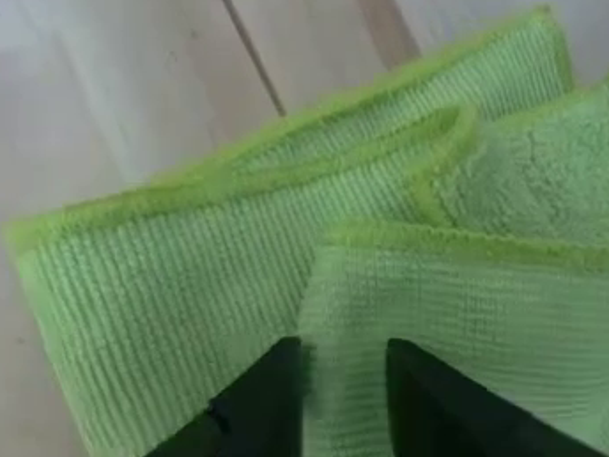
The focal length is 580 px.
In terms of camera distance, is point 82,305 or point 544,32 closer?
point 82,305

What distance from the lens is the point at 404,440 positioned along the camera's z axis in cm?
8.9

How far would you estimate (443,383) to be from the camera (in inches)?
3.26

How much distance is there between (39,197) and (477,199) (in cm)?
9.8

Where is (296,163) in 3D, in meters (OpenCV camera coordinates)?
(-0.002, -0.014, 0.130)

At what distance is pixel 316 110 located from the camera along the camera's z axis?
5.49 inches

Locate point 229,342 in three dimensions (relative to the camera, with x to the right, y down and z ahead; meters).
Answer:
(-0.015, 0.023, 0.114)

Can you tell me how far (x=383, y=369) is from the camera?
10.9cm

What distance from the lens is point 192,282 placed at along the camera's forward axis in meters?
0.114

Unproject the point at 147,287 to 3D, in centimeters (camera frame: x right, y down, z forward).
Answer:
(-3.0, 1.2, 11.0)

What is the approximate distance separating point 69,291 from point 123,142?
0.045 meters

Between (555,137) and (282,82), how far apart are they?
69 mm

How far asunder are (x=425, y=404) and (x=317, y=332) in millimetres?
32

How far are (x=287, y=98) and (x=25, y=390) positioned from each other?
93mm

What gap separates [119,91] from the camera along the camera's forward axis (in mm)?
140

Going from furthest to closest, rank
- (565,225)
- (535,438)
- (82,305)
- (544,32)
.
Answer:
(544,32), (565,225), (82,305), (535,438)

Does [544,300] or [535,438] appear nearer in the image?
[535,438]

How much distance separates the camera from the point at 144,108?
0.461 feet

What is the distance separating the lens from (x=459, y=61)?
0.501ft

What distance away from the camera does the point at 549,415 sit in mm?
123

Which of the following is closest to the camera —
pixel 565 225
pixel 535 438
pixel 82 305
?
pixel 535 438

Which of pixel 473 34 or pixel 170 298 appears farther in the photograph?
pixel 473 34
